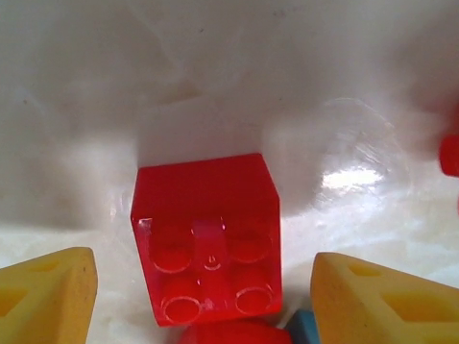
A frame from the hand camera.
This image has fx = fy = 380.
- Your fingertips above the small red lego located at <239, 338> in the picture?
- Yes.
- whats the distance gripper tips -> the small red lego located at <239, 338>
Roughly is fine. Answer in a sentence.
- Measured from the fingertips, the small red lego located at <239, 338> is 3 cm away.
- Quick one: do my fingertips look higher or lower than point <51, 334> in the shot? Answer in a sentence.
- In the shot, the fingertips appear higher than point <51, 334>.
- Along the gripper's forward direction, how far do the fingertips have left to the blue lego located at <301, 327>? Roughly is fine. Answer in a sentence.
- In the pointing direction, the distance still to close between the jaws and the blue lego located at <301, 327> is 1 cm.
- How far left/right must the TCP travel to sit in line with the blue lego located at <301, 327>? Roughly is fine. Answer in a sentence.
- Taken left-right from the claw, the blue lego located at <301, 327> is located 3 cm right.
